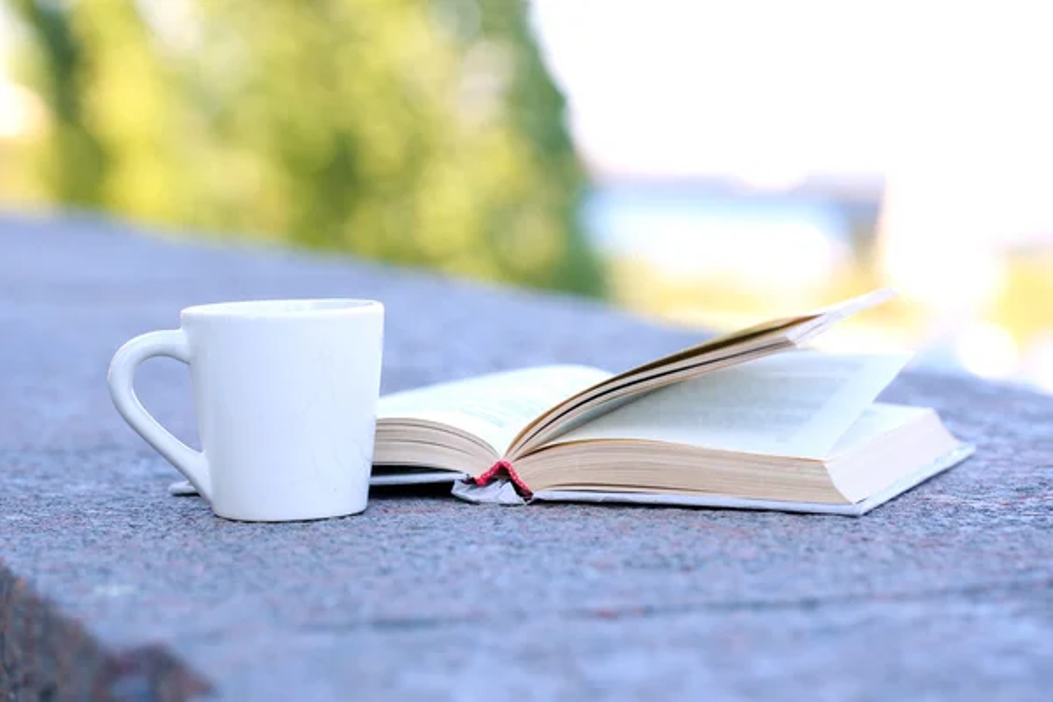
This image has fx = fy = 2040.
Input: Does the white ceramic cup at <271, 402> fit in 5.4 centimeters of space side to side?
Output: nope
Input: The open book at <678, 425> to the mug rim at <283, 309>, how far? Answer in a sentence.
Output: The actual distance between the open book at <678, 425> and the mug rim at <283, 309> is close to 16.3 centimeters.
Input: What's the span of the mug handle at <143, 416> along its longest direction? Answer in a sentence.
Output: The longest visible dimension of the mug handle at <143, 416> is 6.7 centimeters.
Input: Measure longest side of the mug rim at <283, 309>. Answer in a sentence.
Output: In real life, the mug rim at <283, 309> is about 8.0 centimeters long.
Input: 1.8 centimeters: is the mug handle at <143, 416> wider than that?
Output: yep
Input: Can u tell how long the open book at <678, 425> is
Answer in a sentence.
Output: The length of the open book at <678, 425> is about 30.1 centimeters.
